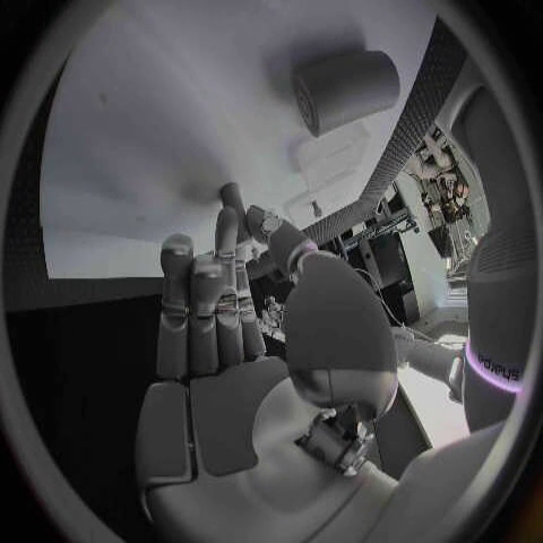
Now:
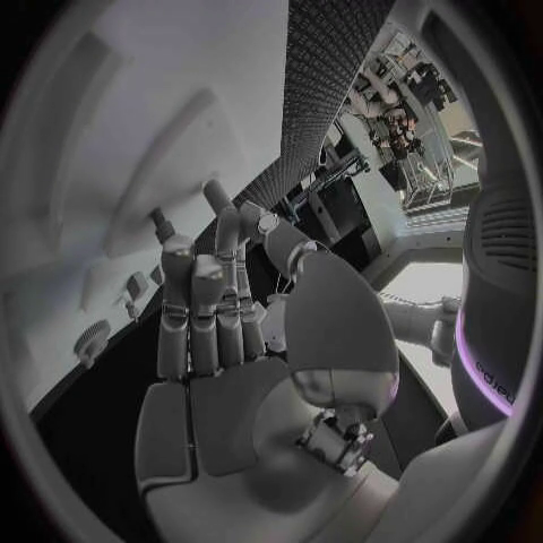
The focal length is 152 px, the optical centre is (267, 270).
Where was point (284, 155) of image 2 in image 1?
[358, 200]
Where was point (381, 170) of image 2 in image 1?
[430, 233]
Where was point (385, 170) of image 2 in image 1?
[433, 234]
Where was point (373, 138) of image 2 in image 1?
[425, 200]
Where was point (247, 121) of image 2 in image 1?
[354, 179]
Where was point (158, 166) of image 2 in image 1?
[328, 184]
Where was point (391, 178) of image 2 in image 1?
[439, 243]
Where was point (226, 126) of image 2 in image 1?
[349, 179]
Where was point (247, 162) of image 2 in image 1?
[343, 197]
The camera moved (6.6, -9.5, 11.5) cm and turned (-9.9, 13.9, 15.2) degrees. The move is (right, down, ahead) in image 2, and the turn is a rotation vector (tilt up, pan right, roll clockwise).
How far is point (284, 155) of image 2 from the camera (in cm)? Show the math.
Match in image 1: (358, 200)
Lens distortion: too large to triangulate
Estimated depth ≈ 21.3 cm
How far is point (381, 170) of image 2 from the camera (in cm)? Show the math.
Match in image 1: (430, 233)
Lens distortion: too large to triangulate
Estimated depth ≈ 220.3 cm
